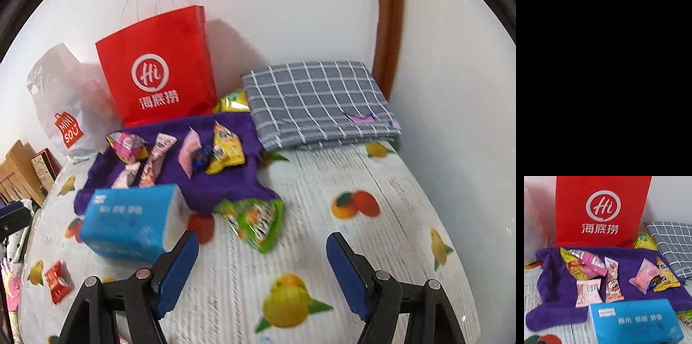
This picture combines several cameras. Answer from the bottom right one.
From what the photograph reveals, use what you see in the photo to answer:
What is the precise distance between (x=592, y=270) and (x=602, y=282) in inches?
1.84

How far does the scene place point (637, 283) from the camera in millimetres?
356

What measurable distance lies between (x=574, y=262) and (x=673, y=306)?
0.761 ft

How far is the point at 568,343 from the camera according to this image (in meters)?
0.228

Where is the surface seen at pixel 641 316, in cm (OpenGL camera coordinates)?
(5.4, -8.7, -23.0)

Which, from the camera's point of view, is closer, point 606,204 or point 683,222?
point 606,204

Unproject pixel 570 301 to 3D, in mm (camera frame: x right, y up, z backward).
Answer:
(-76, -82, -300)

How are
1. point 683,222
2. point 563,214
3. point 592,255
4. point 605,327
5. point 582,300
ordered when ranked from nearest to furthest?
point 605,327 → point 582,300 → point 592,255 → point 563,214 → point 683,222

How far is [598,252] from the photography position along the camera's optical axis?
16.94 inches

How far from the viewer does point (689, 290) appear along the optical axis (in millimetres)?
408

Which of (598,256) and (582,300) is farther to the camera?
(598,256)

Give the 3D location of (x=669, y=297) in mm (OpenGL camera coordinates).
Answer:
(151, -84, -351)

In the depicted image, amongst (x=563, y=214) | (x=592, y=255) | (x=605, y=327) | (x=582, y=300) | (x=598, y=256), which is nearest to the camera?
(x=605, y=327)

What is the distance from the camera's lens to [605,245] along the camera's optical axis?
0.439 m

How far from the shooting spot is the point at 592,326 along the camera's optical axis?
208mm

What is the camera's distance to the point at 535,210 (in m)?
0.346

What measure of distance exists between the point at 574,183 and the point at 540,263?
0.222 meters

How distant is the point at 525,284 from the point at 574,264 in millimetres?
126

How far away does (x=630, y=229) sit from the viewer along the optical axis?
16.90 inches

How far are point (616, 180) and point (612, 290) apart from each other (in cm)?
25.5

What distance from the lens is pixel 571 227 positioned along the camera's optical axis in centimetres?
38.2

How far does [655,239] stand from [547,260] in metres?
0.331

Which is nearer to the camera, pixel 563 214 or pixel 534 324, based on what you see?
pixel 534 324
